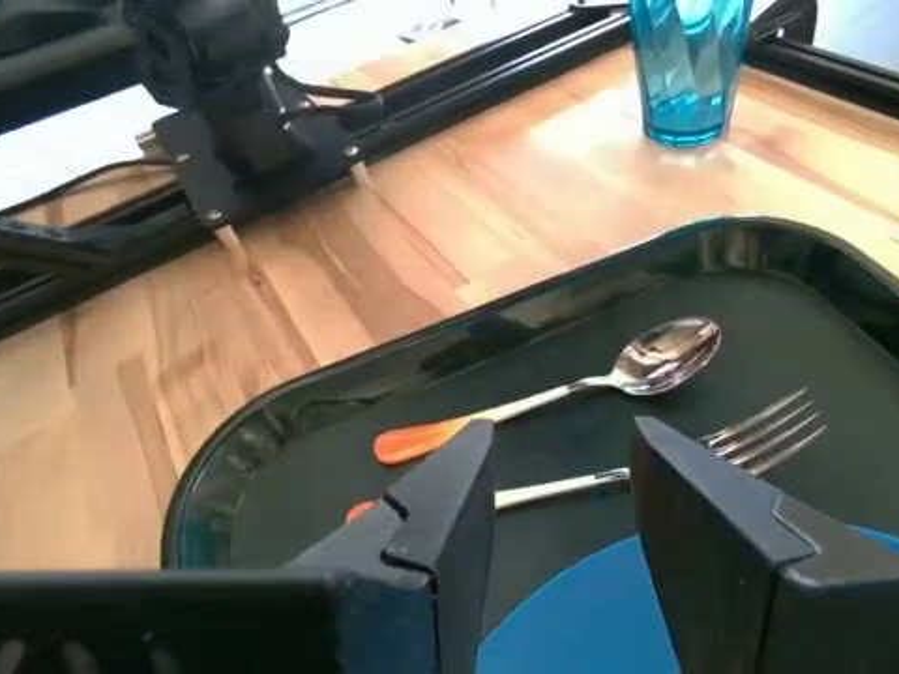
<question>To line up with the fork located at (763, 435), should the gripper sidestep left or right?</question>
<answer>right</answer>
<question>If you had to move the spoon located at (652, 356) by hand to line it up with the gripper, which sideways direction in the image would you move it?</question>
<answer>left</answer>
